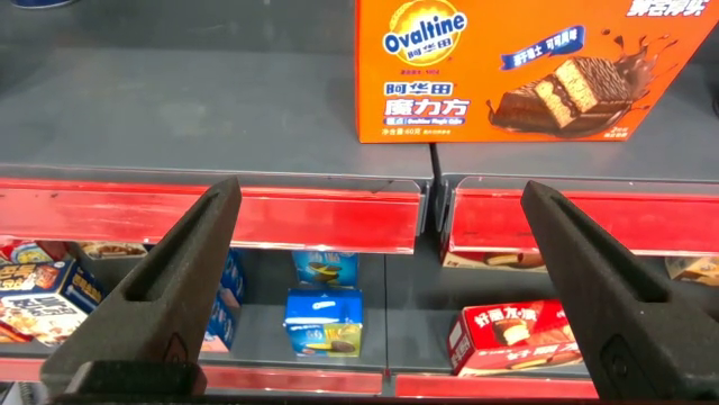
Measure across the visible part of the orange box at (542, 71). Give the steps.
True span ≈ 17.4 cm
Opposite edges: (355, 71), (680, 71)
Span in the image = 680 - 355 = 325 px
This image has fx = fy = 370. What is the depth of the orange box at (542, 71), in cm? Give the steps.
Distance = focal length · true span / span in the image = 370 · 17.4 / 325 = 19.8 cm
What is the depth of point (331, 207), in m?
0.22
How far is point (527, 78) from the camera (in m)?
0.20
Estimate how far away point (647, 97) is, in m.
0.21
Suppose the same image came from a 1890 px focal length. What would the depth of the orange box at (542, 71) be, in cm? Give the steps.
Distance = focal length · true span / span in the image = 1890 · 17.4 / 325 = 101.2 cm
